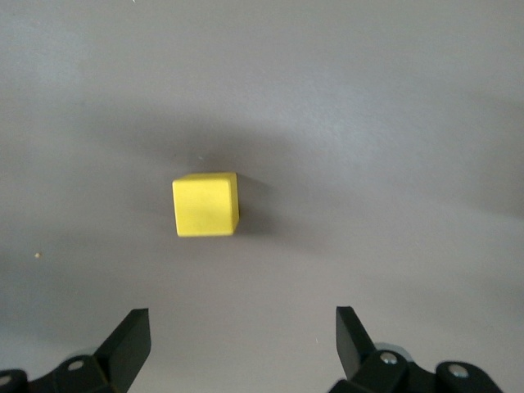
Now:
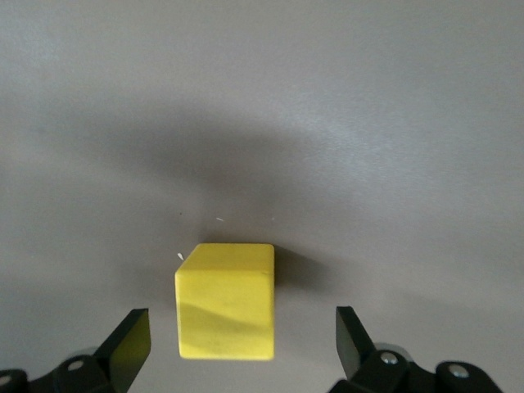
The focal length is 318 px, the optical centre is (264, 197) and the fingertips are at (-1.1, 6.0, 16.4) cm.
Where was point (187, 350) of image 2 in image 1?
[181, 230]
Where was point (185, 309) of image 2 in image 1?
[179, 204]
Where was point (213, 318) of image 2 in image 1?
[196, 209]
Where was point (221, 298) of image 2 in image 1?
[202, 197]
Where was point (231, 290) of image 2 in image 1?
[208, 191]
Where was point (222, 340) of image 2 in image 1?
[202, 223]
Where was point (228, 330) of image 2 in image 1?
[206, 216]
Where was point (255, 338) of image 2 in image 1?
[222, 221]
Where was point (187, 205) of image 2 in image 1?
[179, 150]
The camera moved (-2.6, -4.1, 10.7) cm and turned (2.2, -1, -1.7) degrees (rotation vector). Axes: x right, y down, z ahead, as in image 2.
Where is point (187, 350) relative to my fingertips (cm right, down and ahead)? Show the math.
In image 1: (181, 230)
Lens distortion: small
Without the rotation = (181, 230) rotated by (-2.2, 1, 1.7) degrees = (185, 240)
Parallax in y = 240 - 350 = -110 px
Pixels from centre = 240 - 197 = 43 px
Depth = (focal length * move down - pixels from centre * move ahead) / parallax = (318 * (-4.1) - 43 * 10.7) / (-110) = (-1303.8 - 460.1) / (-110) = -1763.9 / (-110) = 16.0 cm
Right of the camera = (x - centre x) * depth / focal length = (187 - 264) * 16.0 / 318 = -3.9 cm
Down from the camera = (y - centre y) * depth / focal length = (350 - 197) * 16.0 / 318 = 7.7 cm
From the fingertips = (right, down, depth) - fingertips = (-3.9, 7.7, 16.0) - (-1.1, 6.0, 16.4) = (-2.8, 1.7, -0.4) cm
Between the fingers? maybe
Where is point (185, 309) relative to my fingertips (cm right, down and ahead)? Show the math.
In image 1: (179, 204)
Lens distortion: small
Without the rotation = (179, 204) rotated by (-2.2, 1, 1.7) degrees = (184, 214)
Parallax in y = 214 - 309 = -95 px
Pixels from centre = 214 - 197 = 17 px
Depth = (focal length * move down - pixels from centre * move ahead) / parallax = (318 * (-4.1) - 17 * 10.7) / (-95) = (-1303.8 - 181.9) / (-95) = -1485.7 / (-95) = 15.6 cm
Right of the camera = (x - centre x) * depth / focal length = (185 - 264) * 15.6 / 318 = -3.9 cm
Down from the camera = (y - centre y) * depth / focal length = (309 - 197) * 15.6 / 318 = 5.5 cm
From the fingertips = (right, down, depth) - fingertips = (-3.9, 5.5, 15.6) - (-1.1, 6.0, 16.4) = (-2.8, -0.5, -0.8) cm
Between the fingers? maybe
